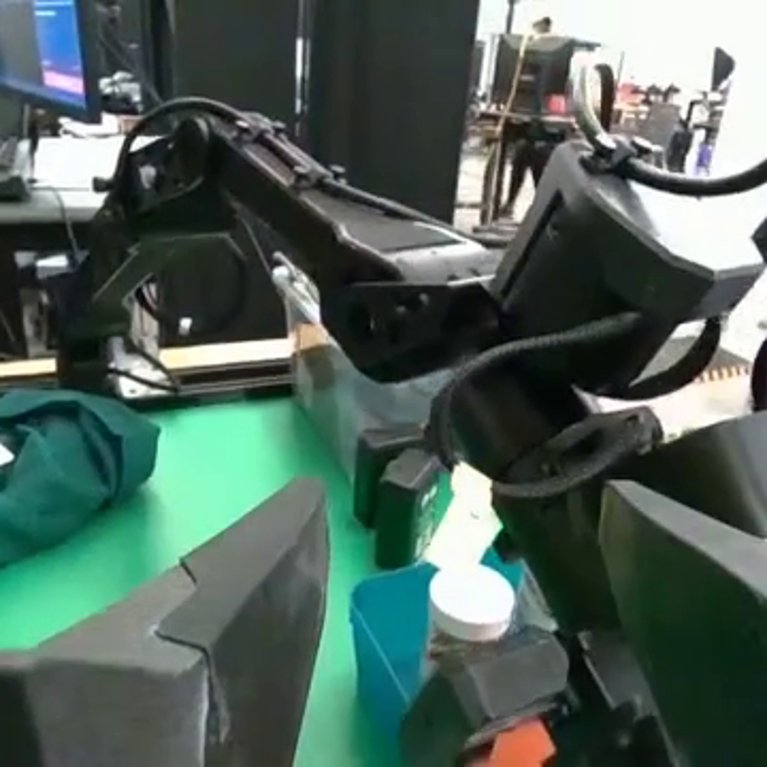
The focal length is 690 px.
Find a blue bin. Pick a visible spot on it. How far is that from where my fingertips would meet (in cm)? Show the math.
Where the fingertips would meet: pixel (475, 504), depth ≈ 10.9 cm
Blue bin: pixel (388, 599), depth ≈ 44.9 cm
Forward = object depth - fingertip depth = 44.9 - 10.9 = 34.0 cm
Right of the fingertips ≈ -2.3 cm
Down from the fingertips ≈ 12.0 cm
Straight-line distance = sqrt(forward^2 + right^2 + down^2) = sqrt(34.0^2 + (-2.3)^2 + 12.0^2) = 36.1 cm
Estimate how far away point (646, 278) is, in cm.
21.3
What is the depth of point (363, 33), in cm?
203.5
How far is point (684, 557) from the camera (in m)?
0.079
